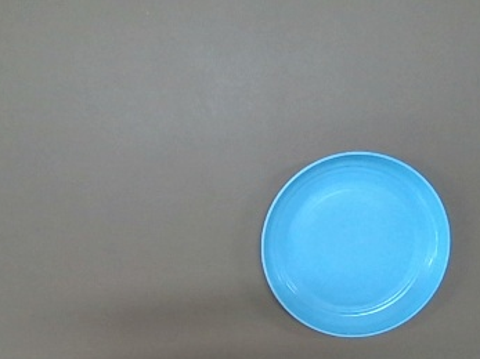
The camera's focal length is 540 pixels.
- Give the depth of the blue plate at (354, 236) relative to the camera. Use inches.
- 22.7 inches
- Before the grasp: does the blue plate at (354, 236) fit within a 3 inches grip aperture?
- No
